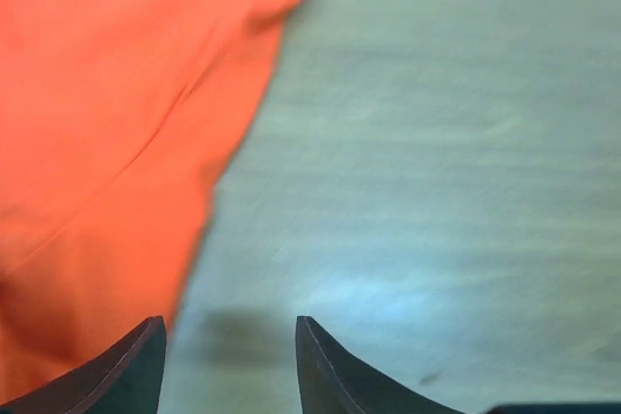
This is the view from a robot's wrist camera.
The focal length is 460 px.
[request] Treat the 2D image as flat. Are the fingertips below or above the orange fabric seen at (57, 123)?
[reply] In the 2D image, the fingertips are below the orange fabric seen at (57, 123).
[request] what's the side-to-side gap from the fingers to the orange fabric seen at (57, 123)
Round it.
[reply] Something like 8 centimetres to the left.
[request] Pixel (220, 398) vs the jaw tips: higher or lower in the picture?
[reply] In the picture, pixel (220, 398) appears lower than the jaw tips.
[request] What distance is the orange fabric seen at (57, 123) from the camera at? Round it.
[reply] I'd say 22 centimetres.
